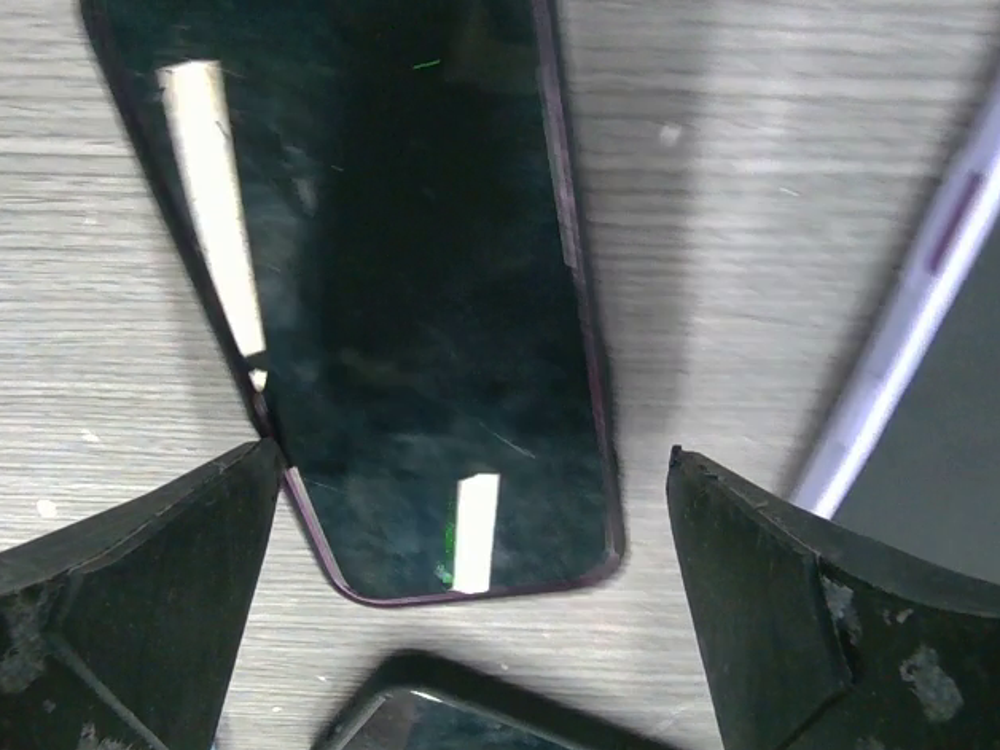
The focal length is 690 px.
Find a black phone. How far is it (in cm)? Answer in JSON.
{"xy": [405, 317], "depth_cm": 13.3}
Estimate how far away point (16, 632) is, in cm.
6.8
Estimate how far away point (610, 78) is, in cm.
12.3
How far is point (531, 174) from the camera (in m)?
0.122
